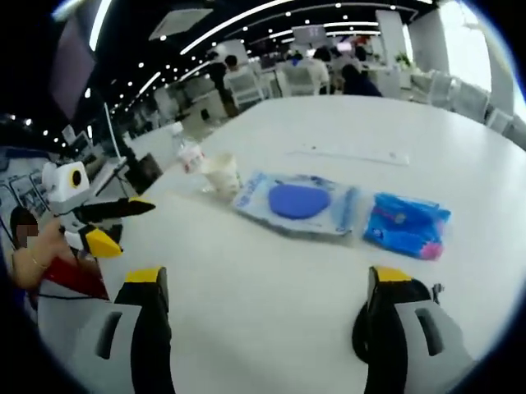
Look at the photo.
Input: If a function returns true when its first argument is farther from the camera, does `check(the cup located at <223, 162>, the blue pack located at <406, 226>)` return true?
Output: yes
Input: Sliding the cup located at <223, 162> away from the blue pack located at <406, 226>? Push it left or right, as the camera sees it?
Output: left
Input: Suppose the cup located at <223, 162> is dragged straight away from the blue pack located at <406, 226>. Which way does it move in the camera's view, left or right?
Output: left
Input: If pixel rows were numbered from the bottom of the photo upward, which of the cup located at <223, 162> or the blue pack located at <406, 226> would sit on a higher-numbered row?
Output: the cup
